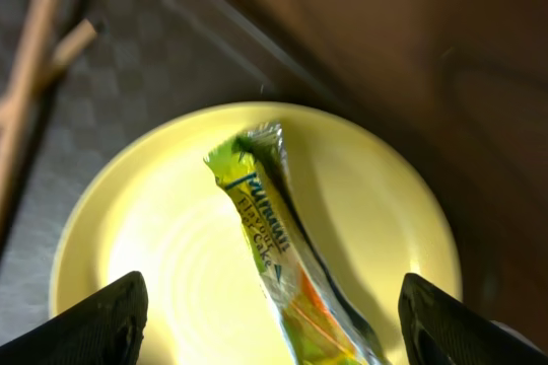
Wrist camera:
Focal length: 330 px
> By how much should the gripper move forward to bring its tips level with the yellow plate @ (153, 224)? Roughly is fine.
7cm
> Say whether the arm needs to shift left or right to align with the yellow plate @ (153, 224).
left
